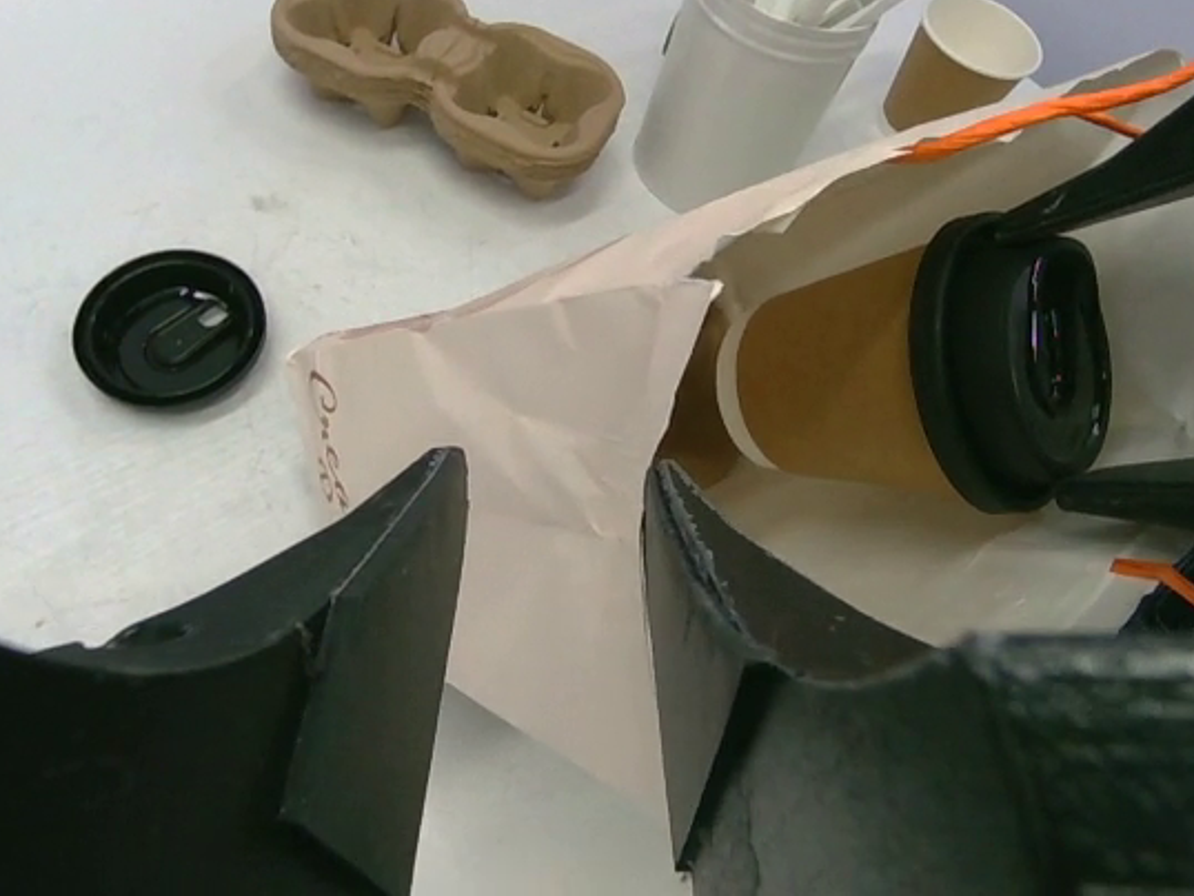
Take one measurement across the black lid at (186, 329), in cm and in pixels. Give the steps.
Physical size ≈ 9.0 cm
Edge pixels: (74, 329), (265, 329)
Size in pixels = 265 − 74 = 191 px
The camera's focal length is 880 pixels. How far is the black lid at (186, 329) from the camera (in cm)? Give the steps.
Depth = focal length × physical size ÷ size in pixels = 880 × 9.0 ÷ 191 = 41.5 cm
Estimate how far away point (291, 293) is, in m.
0.482
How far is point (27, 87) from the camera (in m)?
0.520
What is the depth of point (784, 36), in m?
0.457
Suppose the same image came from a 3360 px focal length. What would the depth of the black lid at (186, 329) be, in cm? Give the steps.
Depth = focal length × physical size ÷ size in pixels = 3360 × 9.0 ÷ 191 = 158.3 cm
